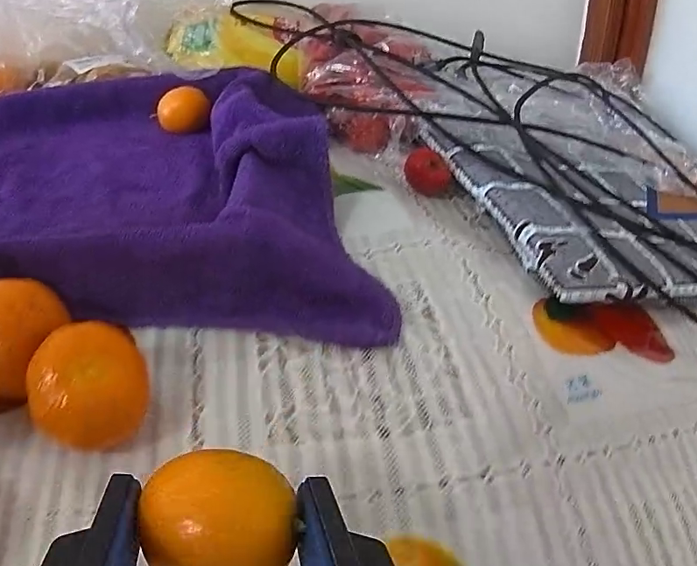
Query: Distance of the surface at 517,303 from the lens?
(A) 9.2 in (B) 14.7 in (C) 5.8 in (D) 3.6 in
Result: (A) 9.2 in
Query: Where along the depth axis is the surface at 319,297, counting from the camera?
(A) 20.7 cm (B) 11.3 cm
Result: (A) 20.7 cm
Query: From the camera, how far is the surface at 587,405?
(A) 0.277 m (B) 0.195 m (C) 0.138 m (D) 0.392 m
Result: (B) 0.195 m
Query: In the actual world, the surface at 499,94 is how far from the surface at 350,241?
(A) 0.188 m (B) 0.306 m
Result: (A) 0.188 m
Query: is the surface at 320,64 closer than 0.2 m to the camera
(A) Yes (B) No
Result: (B) No
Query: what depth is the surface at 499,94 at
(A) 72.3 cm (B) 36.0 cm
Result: (B) 36.0 cm
